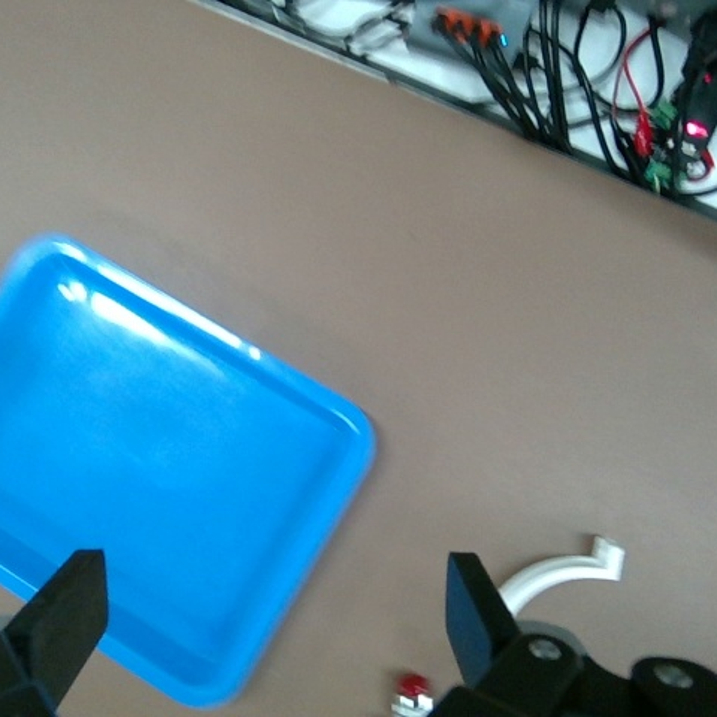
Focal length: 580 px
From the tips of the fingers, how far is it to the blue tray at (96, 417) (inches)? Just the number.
14.3
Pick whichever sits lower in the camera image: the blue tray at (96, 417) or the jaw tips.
the jaw tips
